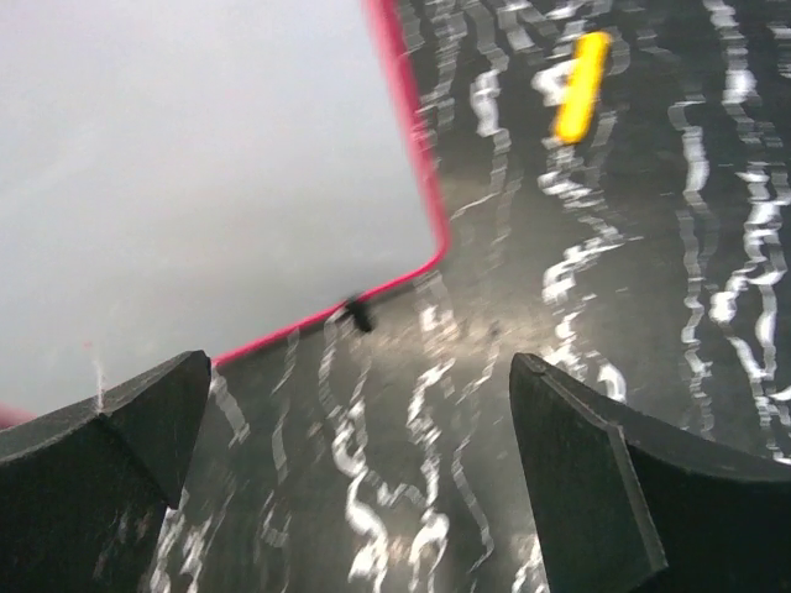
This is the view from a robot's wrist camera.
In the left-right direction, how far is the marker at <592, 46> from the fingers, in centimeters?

About 16.1 cm to the right, I think.

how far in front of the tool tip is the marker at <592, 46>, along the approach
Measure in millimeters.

It's 300 mm.

